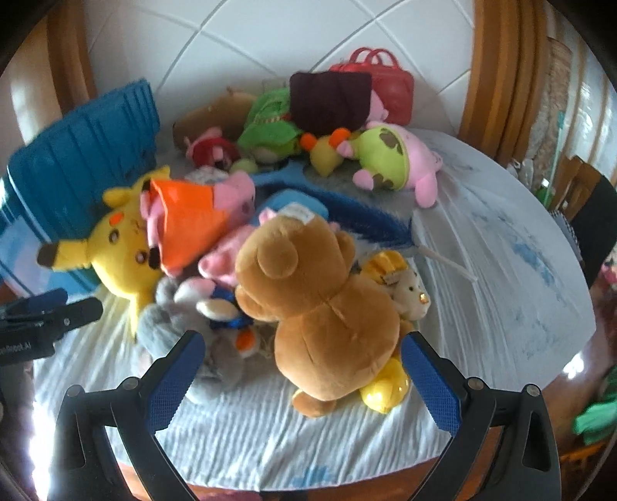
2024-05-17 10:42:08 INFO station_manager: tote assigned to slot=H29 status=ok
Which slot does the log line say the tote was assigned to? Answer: The tote was assigned to slot H29.
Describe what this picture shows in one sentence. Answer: A wide-angle view from above a gripper shows a pile of colorful stuffed toys on a rounded, whitish table, with a blue basket at the left and a red bag at the back.
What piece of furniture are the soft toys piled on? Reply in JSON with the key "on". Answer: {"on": "table"}
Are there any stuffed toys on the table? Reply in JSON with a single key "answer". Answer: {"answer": "yes"}
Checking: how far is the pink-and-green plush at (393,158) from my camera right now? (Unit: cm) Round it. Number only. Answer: 39
